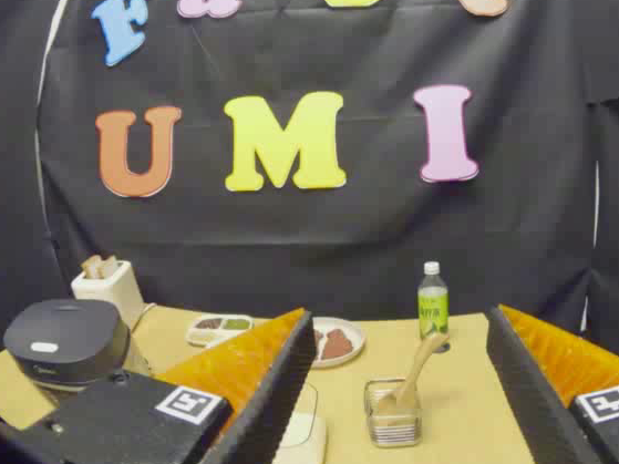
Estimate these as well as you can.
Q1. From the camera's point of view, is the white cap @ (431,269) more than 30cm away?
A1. Yep

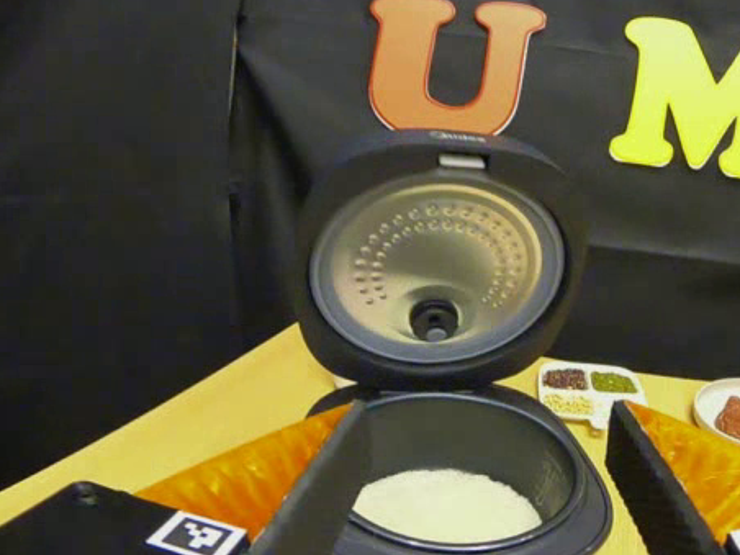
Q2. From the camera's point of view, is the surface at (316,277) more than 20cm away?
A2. Yep

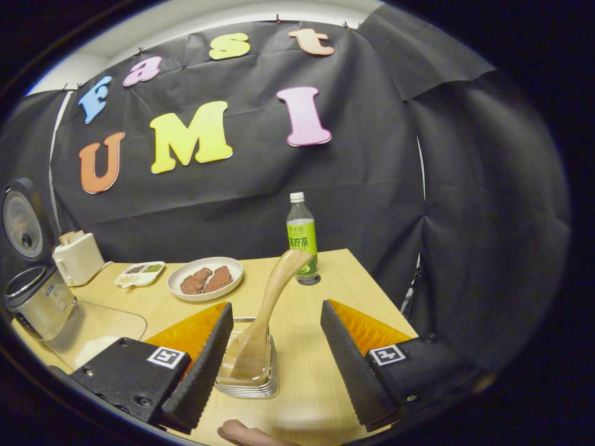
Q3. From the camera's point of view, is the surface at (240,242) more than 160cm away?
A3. Nope

